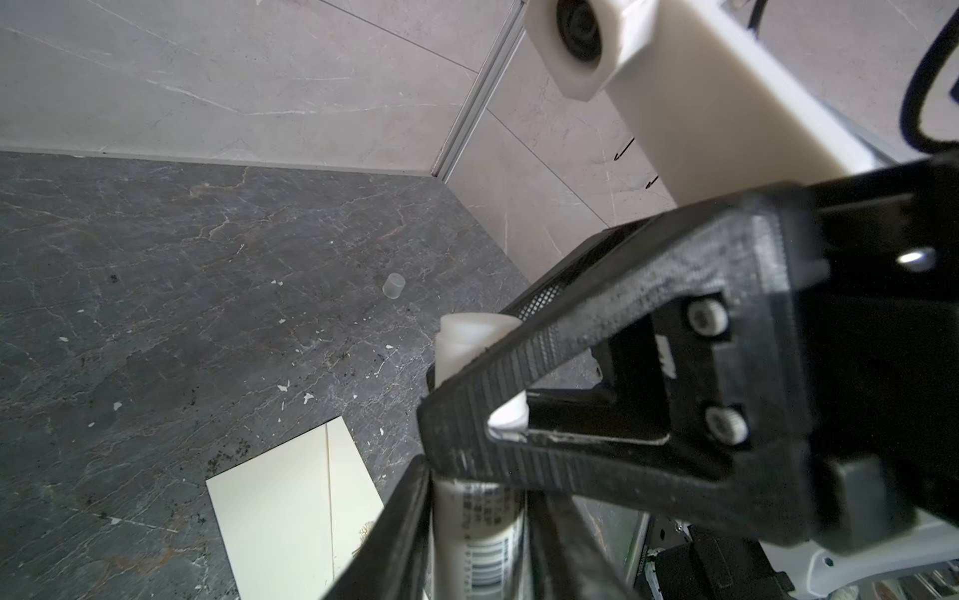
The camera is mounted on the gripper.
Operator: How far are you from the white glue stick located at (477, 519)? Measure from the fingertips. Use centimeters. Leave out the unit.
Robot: 1.8
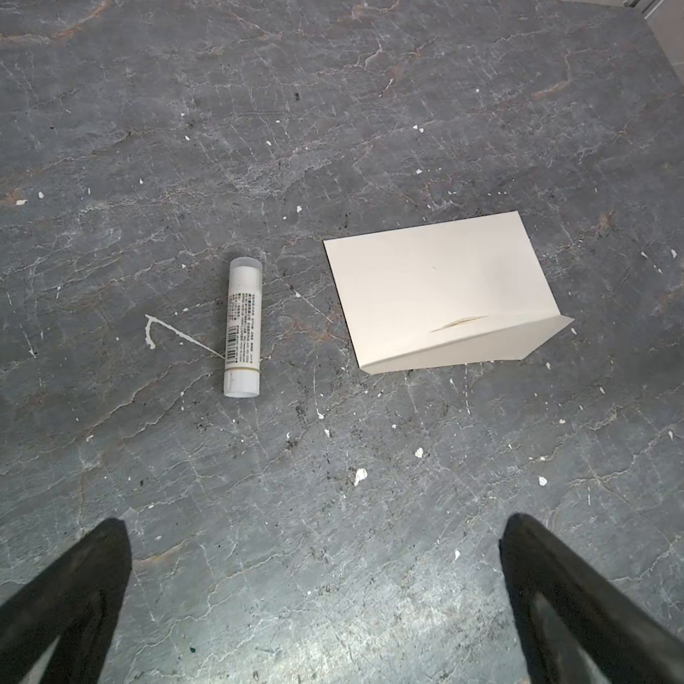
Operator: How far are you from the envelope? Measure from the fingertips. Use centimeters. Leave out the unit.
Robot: 29.2
